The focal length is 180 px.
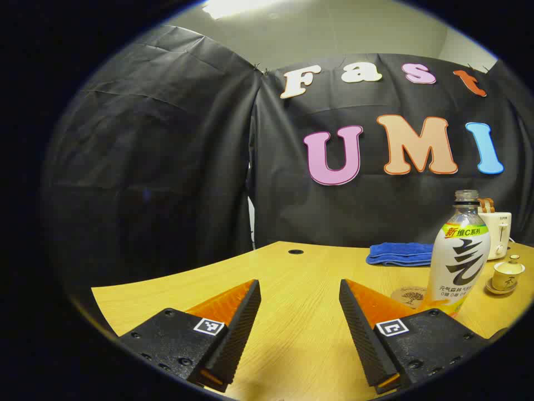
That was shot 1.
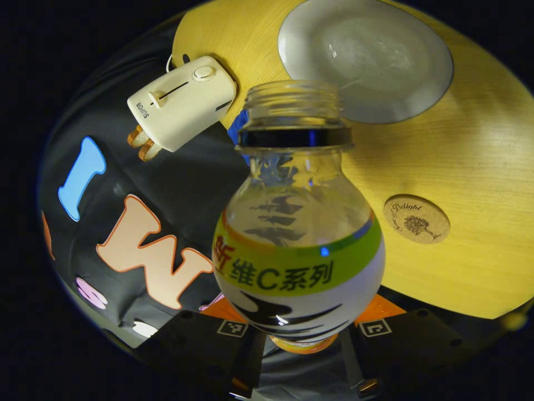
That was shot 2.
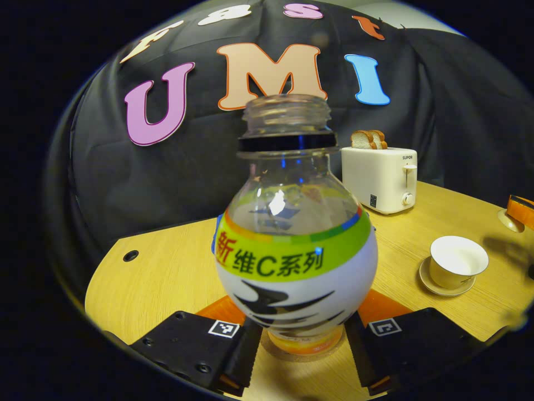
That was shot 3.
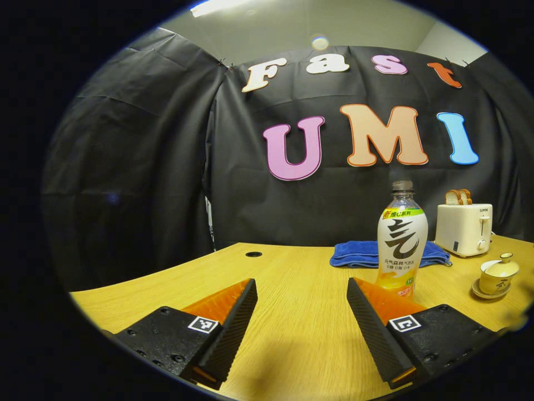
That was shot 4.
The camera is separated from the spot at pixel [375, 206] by 66.4 centimetres.
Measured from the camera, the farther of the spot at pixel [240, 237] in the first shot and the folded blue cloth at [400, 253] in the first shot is the spot at pixel [240, 237] in the first shot.
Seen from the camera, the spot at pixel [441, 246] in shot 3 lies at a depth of 12.8 centimetres.
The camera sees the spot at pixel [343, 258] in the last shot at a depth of 42.9 centimetres.
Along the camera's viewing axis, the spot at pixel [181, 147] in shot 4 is 85.4 centimetres out.
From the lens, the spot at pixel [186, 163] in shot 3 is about 60.8 centimetres away.
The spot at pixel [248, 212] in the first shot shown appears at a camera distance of 107.8 centimetres.
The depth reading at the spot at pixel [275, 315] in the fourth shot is 21.9 centimetres.
